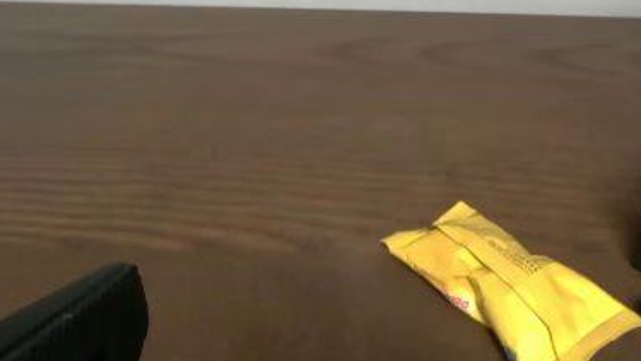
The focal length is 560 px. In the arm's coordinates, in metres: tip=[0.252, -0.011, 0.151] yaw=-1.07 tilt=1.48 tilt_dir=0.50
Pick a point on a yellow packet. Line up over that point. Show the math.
Yellow packet: pixel (556, 319)
Going straight down, the gripper lands: below the image
Gap right in the image ≈ 0.080 m
Gap up in the image ≈ 0.101 m
Image right, in the arm's axes = (cos(yaw), sin(yaw)) = (cos(-1.07), sin(-1.07)) = (0.480, -0.877)
Image up, in the arm's axes = (-sin(yaw), cos(yaw)) = (0.877, 0.480)
Move = gap right × image right + gap up × image up = 0.080 × (0.480, -0.877) + 0.101 × (0.877, 0.480) = (0.127, -0.022) m
New position = tip + move = (0.252, -0.011) + (0.127, -0.022) = (0.379, -0.033) m
Length of the move = √(0.127² + (-0.022)²) = 0.129 m
Lined up before the move (within 0.02 m)? 0.129 ≥ 0.02, so no
